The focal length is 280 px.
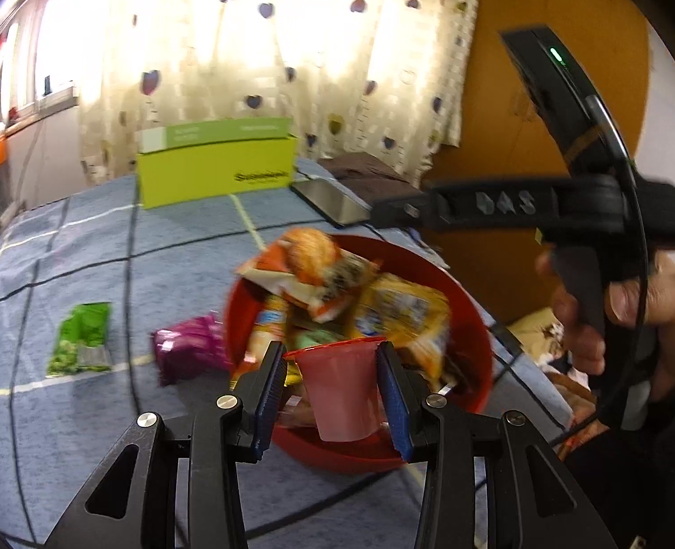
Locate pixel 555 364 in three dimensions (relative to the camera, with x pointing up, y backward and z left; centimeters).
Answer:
(-28.5, -64.6, -71.2)

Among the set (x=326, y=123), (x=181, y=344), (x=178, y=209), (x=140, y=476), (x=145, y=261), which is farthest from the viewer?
(x=326, y=123)

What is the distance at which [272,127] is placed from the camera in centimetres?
38.6

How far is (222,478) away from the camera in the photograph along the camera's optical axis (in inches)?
1.72

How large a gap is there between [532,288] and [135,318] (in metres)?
1.02

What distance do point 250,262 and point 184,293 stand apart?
10.3cm

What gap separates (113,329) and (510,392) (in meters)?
0.40

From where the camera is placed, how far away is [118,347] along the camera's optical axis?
181mm

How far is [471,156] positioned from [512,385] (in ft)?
2.88

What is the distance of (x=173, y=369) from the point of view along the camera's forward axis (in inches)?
6.71

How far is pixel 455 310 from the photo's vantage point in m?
0.25

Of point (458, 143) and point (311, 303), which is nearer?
point (311, 303)

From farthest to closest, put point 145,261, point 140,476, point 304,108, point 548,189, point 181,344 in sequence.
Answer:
1. point 304,108
2. point 145,261
3. point 181,344
4. point 548,189
5. point 140,476

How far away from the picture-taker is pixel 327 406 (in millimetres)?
96

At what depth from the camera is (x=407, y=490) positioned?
5.80 inches

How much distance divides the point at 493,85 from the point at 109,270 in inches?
44.37

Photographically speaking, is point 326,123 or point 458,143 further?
point 458,143

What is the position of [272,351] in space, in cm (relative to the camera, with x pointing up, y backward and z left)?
(-3.0, -10.2, 2.5)

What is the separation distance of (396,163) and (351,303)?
869 mm

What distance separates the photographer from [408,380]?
0.08 m

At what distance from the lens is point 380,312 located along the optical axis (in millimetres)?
196

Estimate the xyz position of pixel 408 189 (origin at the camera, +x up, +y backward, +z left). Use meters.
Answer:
(0.242, -0.736, -0.201)

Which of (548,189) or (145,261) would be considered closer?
(548,189)
